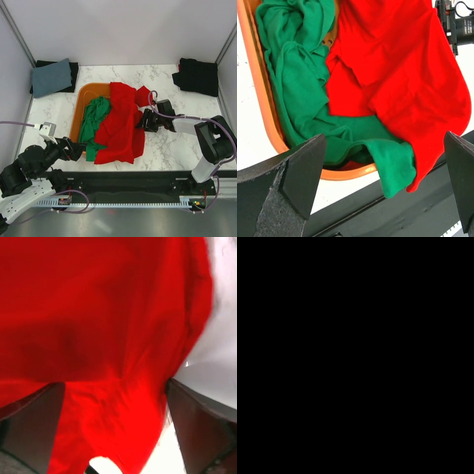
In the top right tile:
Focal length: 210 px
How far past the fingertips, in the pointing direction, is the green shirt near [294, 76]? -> Around 16.6cm forward.
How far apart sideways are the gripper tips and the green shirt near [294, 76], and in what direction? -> 14.0cm to the left, roughly.
